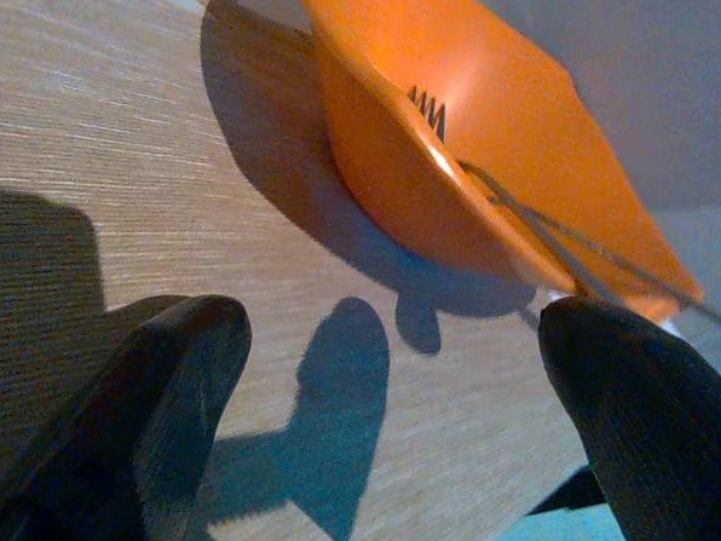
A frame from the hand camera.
distance the bowl located at [472, 140] to pixel [615, 435]:
199 mm.
sensor-to-pixel [489, 472] distance:
153 mm.
straight-line distance pixel [45, 362] to pixel [478, 102]:
226 mm.
pixel [615, 435] camera range:
76 mm.
